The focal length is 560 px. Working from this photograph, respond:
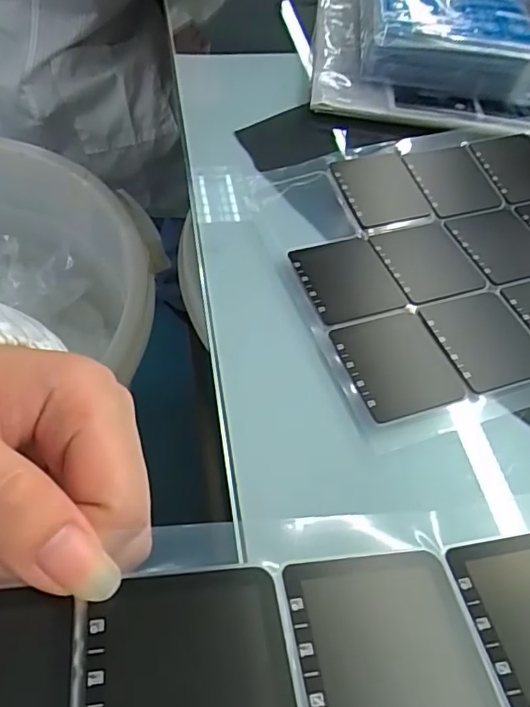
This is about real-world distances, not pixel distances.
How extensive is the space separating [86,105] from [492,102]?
59.7 cm

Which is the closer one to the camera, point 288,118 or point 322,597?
point 322,597

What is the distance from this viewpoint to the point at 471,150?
374mm

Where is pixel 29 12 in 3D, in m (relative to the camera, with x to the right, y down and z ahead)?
(-0.302, -0.437, 0.694)

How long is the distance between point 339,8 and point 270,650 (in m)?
0.527

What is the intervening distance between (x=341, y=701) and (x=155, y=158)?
0.834m

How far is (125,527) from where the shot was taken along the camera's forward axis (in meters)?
0.153

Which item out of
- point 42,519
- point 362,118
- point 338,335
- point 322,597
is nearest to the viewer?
point 42,519

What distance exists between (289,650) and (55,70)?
834 mm

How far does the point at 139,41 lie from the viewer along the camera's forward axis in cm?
80.7

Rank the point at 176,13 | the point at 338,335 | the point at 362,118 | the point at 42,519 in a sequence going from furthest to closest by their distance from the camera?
the point at 176,13 → the point at 362,118 → the point at 338,335 → the point at 42,519

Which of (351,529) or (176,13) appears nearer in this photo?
(351,529)

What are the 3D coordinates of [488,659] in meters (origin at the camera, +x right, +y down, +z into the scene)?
(0.061, 0.083, 0.155)

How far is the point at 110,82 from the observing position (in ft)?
2.597

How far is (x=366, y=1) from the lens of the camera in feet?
1.427

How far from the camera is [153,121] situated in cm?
81.9

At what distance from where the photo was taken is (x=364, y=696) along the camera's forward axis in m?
0.143

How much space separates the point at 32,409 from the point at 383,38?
357 millimetres

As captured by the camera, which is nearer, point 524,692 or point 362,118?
point 524,692

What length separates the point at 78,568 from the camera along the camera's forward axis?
0.451ft

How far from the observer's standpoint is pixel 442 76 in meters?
0.400

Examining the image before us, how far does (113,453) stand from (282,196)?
9.73 inches

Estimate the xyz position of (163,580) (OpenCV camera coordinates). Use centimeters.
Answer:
(-2.7, 6.1, 15.1)
